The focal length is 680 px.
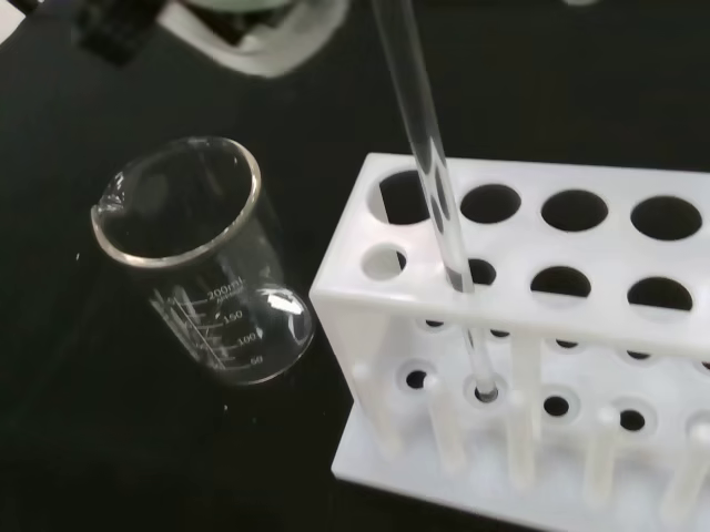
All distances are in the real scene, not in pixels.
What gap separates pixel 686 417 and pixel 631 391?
0.83 inches

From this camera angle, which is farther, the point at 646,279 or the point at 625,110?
the point at 625,110

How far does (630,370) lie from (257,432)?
0.160 m

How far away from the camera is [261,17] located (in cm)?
51.2

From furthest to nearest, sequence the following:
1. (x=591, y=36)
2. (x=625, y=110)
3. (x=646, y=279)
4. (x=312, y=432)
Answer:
1. (x=591, y=36)
2. (x=625, y=110)
3. (x=312, y=432)
4. (x=646, y=279)

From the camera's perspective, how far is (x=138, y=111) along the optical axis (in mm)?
472

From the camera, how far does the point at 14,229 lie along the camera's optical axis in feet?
1.382

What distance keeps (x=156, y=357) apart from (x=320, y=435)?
9.8 centimetres

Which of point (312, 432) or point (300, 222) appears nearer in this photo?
point (312, 432)

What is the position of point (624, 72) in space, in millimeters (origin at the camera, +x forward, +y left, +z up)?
(390, -152, 111)

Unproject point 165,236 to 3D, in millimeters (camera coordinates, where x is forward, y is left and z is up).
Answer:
(297, 84, 13)

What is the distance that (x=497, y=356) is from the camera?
294 mm

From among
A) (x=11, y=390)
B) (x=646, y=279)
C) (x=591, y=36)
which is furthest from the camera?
(x=591, y=36)

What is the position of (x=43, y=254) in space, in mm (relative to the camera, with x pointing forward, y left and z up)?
(402, 184, 7)

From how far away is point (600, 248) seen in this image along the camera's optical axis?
22.0 cm

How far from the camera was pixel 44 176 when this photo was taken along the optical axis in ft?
1.472

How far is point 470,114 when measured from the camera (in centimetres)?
39.7

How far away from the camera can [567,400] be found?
0.912 feet

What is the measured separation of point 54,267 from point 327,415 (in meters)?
0.198

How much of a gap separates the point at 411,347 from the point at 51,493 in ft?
0.564

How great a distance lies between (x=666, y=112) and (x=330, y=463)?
25.4 cm

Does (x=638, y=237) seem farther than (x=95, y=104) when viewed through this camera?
No

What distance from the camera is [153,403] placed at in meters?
0.320
